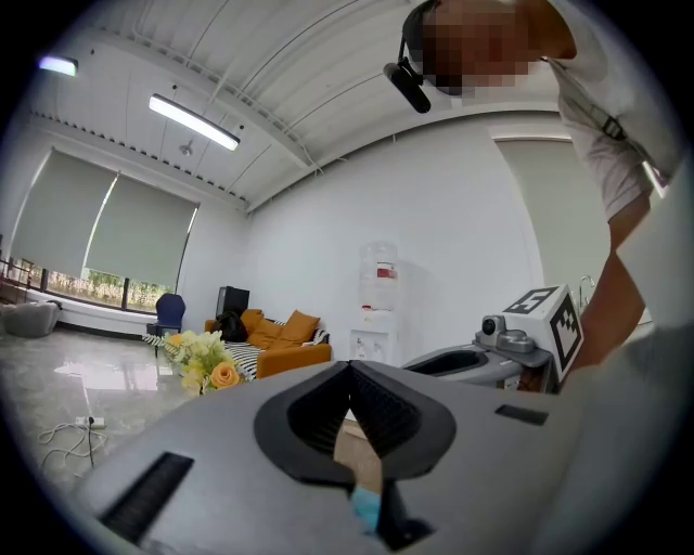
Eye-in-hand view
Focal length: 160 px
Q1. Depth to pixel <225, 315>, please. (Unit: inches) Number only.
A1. 64.6

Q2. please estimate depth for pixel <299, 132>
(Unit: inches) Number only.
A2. 65.4

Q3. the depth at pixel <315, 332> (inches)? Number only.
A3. 59.6

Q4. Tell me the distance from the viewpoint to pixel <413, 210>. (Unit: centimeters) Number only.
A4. 128.1

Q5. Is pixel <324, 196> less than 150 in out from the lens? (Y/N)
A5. Y

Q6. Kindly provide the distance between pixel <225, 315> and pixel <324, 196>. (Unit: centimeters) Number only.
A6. 191.2

